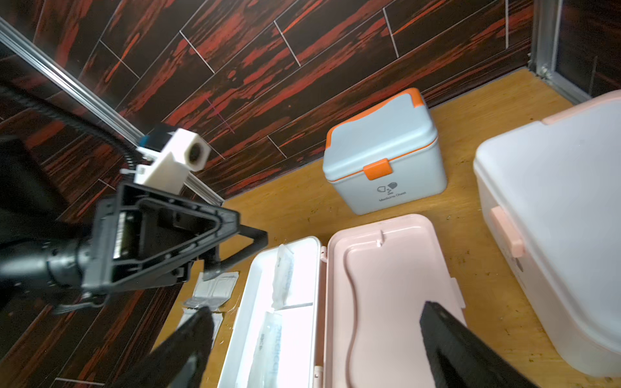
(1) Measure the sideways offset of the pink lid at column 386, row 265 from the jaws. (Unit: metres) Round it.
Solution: 0.10 m right
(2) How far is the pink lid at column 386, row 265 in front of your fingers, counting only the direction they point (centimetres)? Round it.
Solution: approx. 17 cm
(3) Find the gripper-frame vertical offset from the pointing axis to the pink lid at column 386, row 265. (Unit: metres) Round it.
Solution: 0.14 m down
